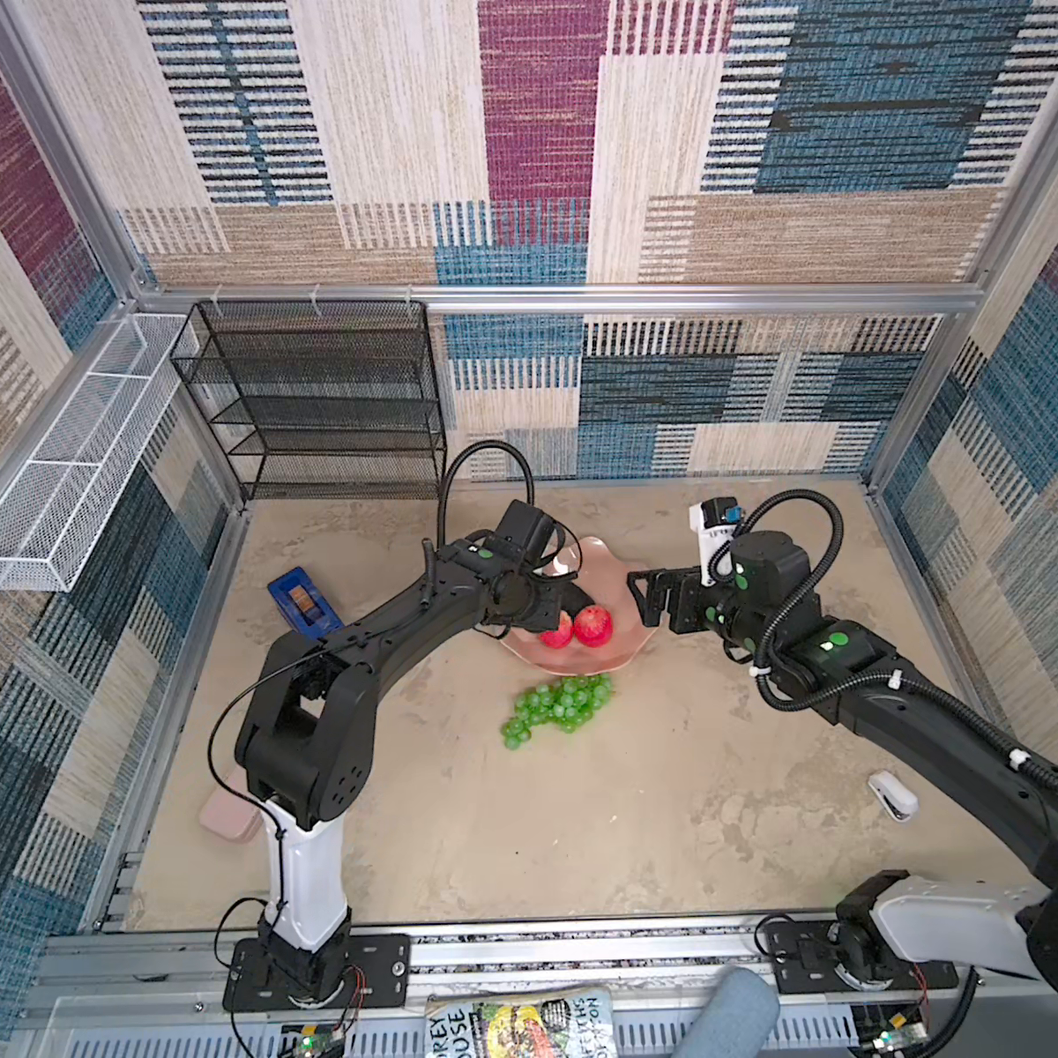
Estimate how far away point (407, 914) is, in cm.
79.1
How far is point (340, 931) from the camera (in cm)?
66.4
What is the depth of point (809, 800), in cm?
86.9
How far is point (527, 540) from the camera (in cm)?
74.8
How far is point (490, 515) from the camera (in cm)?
118.7
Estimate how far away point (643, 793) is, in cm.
87.8
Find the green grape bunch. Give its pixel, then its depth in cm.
(565, 703), 90.0 cm
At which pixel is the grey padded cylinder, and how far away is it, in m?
(739, 1014), 0.696 m
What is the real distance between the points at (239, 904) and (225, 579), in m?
0.545
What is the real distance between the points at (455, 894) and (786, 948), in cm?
38.3
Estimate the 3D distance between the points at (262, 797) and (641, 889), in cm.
48.5
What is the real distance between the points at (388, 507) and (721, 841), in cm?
76.3
